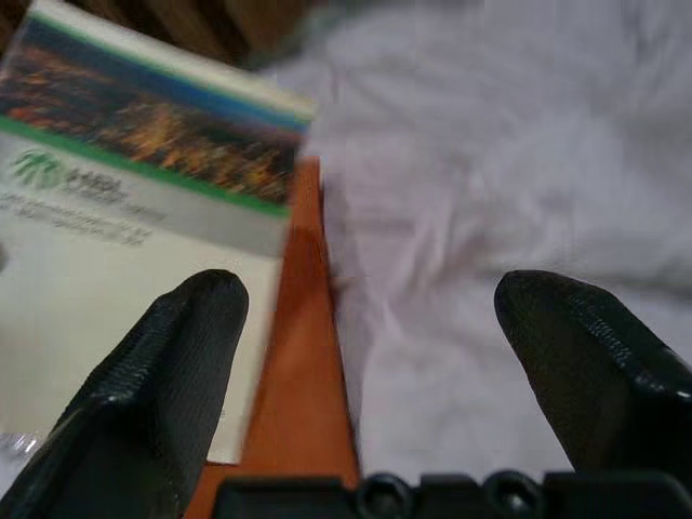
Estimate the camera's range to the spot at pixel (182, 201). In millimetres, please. About 272 mm.
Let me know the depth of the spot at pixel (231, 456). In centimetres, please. About 26 cm.
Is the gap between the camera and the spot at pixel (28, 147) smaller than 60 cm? Yes.
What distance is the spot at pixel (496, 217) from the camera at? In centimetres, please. About 31 cm.
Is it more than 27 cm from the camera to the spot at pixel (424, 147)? Yes.
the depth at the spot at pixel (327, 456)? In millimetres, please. About 288 mm.
